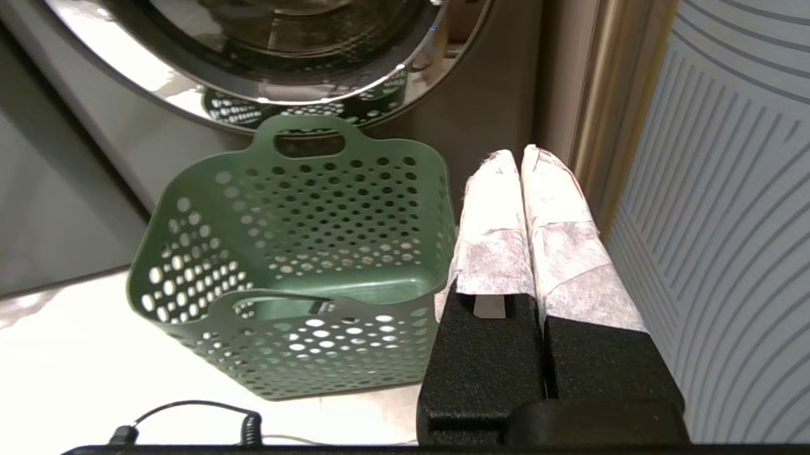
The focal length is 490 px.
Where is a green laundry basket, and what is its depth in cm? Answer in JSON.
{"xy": [289, 270], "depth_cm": 85.9}
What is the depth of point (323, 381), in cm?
69.2
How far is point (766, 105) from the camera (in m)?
0.261
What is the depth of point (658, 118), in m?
0.370
